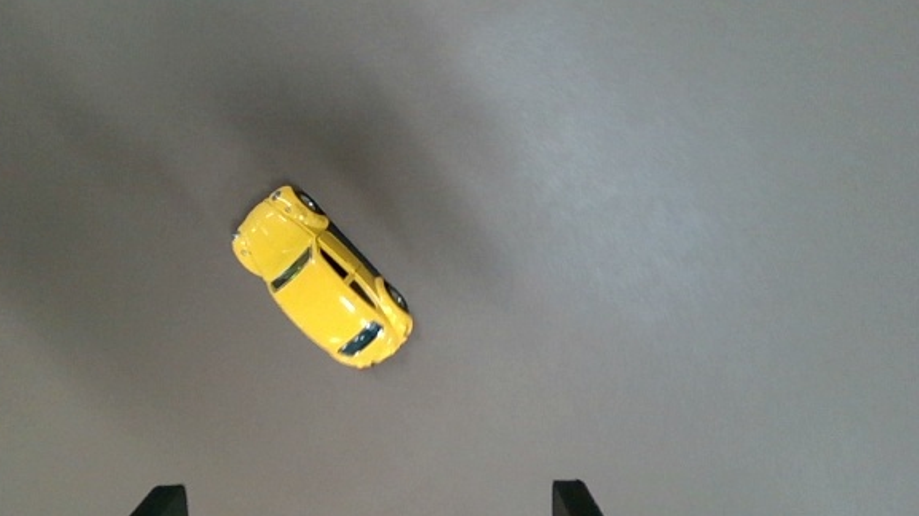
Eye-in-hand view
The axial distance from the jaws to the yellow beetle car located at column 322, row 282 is 5 in.
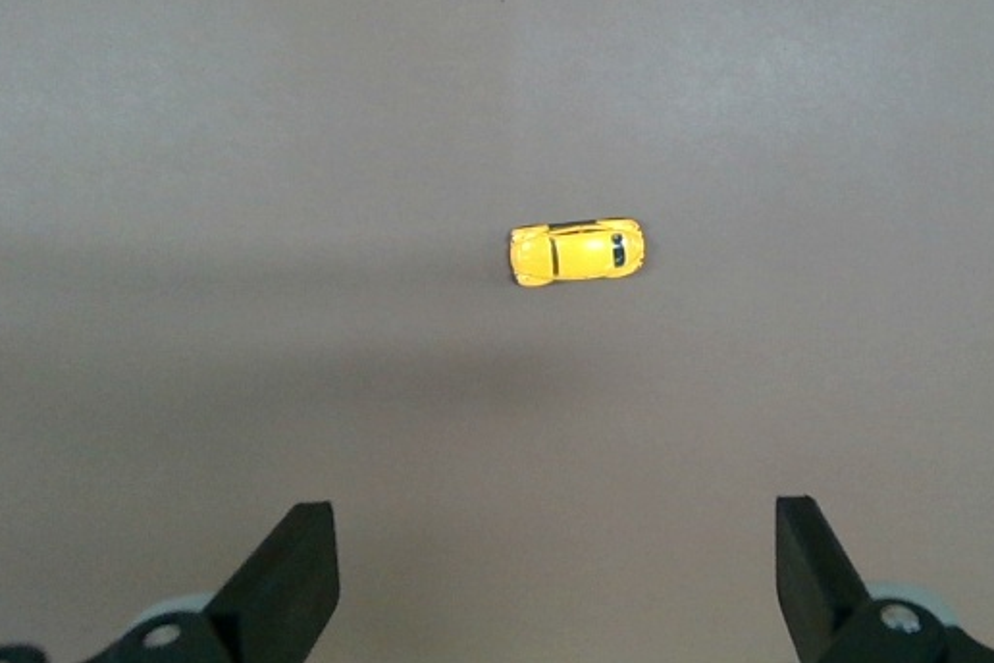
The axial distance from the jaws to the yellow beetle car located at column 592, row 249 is 16 in.
